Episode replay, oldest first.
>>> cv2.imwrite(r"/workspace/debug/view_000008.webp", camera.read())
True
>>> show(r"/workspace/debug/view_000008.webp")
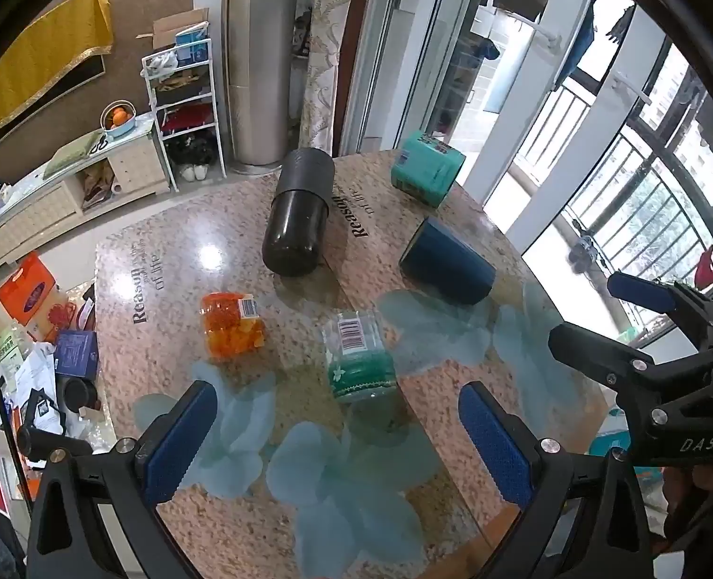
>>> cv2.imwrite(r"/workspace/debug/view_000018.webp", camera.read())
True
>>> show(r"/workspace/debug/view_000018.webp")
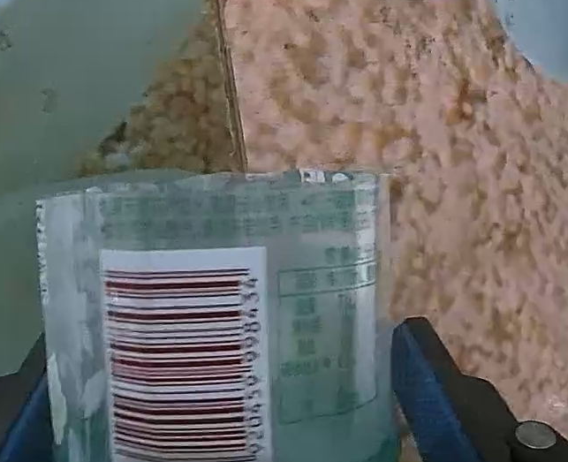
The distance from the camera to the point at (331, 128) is 13.1cm.
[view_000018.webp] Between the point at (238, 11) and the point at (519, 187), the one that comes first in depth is the point at (238, 11).
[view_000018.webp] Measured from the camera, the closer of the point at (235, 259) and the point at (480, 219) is the point at (235, 259).
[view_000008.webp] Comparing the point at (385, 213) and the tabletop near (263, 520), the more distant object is the point at (385, 213).
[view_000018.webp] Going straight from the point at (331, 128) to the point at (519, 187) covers 6.0cm.
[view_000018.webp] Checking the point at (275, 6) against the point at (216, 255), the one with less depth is the point at (216, 255).
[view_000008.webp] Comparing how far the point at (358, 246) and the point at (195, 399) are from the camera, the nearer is the point at (195, 399).
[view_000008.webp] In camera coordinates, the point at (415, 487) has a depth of 24.9cm.
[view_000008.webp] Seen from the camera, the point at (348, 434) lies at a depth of 26.9cm.
